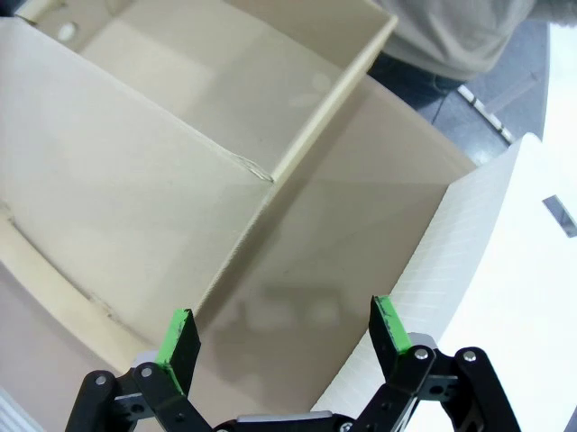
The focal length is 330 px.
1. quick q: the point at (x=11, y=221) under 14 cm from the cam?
no
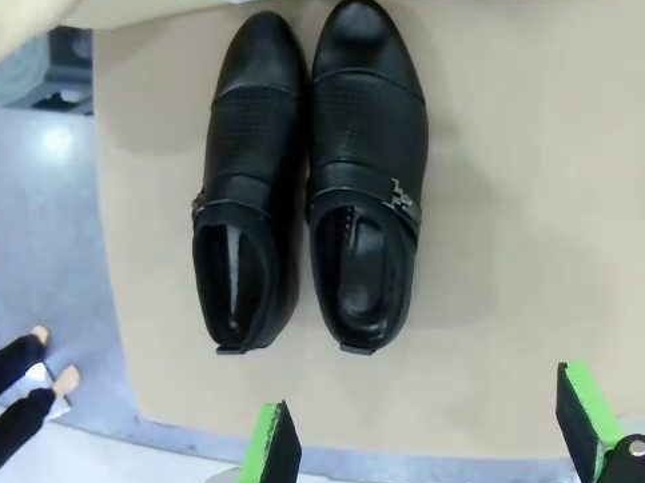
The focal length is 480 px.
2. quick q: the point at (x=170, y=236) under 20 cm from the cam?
no
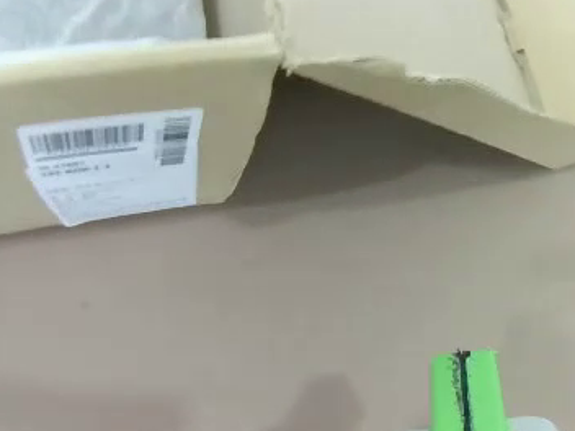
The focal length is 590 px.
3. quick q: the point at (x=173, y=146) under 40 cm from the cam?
yes
